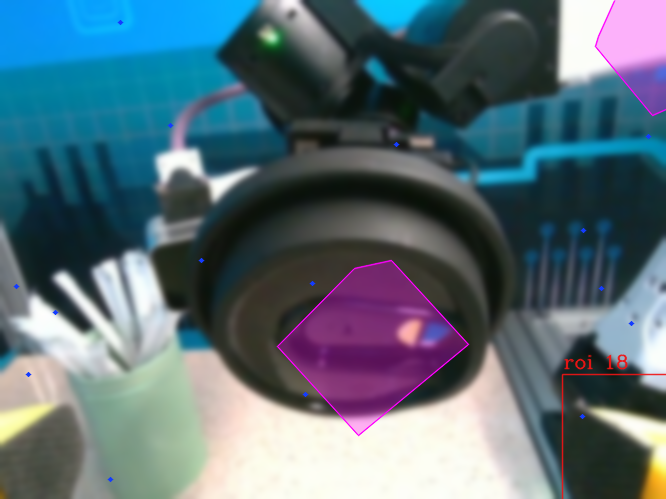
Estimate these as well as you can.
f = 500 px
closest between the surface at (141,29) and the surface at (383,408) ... surface at (383,408)
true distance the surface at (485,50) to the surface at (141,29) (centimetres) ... 52
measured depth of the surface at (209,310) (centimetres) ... 13
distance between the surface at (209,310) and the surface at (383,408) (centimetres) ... 6
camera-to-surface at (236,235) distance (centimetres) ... 12
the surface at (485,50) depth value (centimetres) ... 25
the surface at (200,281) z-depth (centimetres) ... 13
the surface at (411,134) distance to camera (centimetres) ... 20
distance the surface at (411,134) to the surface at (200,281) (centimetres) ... 11
